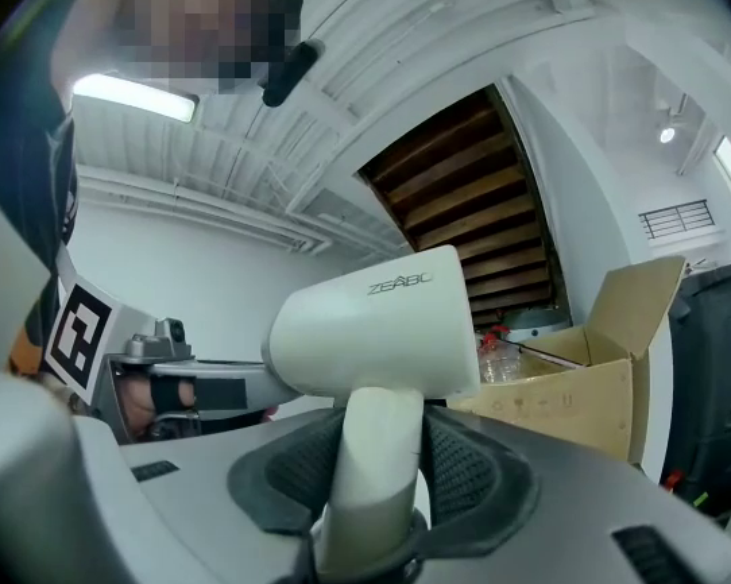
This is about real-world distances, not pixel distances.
- Determine the distance from point (345, 270) to point (387, 250).
- 75.4 cm
- Determine the distance from point (546, 144) to point (553, 289).
- 157.4 cm
- Determine the distance from point (368, 394) to point (495, 409).
- 58.1 cm
